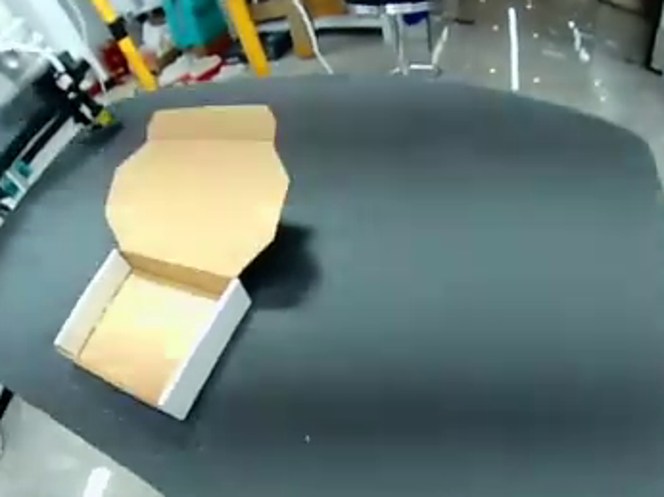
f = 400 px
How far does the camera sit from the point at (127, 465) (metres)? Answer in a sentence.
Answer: The camera sees the point at (127, 465) at a depth of 0.323 m.
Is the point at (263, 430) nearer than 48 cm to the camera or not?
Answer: Yes
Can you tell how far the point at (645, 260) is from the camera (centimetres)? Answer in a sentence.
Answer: The point at (645, 260) sits 37.3 cm from the camera.
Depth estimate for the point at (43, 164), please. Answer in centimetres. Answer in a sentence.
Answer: Seen from the camera, the point at (43, 164) lies at a depth of 268.9 cm.
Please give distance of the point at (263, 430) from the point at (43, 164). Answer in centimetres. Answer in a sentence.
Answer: The segment joining the point at (263, 430) and the point at (43, 164) has a length of 343.7 cm.
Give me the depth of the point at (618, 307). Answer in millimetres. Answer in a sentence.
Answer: Measured from the camera, the point at (618, 307) is 342 mm away.
